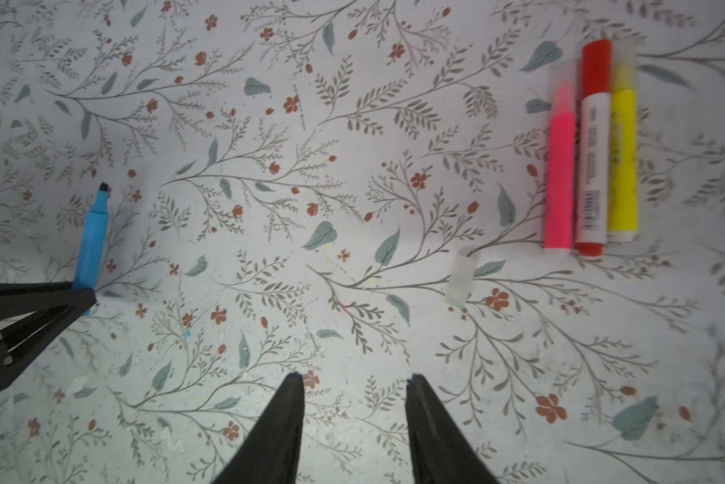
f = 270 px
fingertip move to the pink pen at pixel (560,176):
right 14.9 centimetres / up 3.6 centimetres / forward 12.7 centimetres
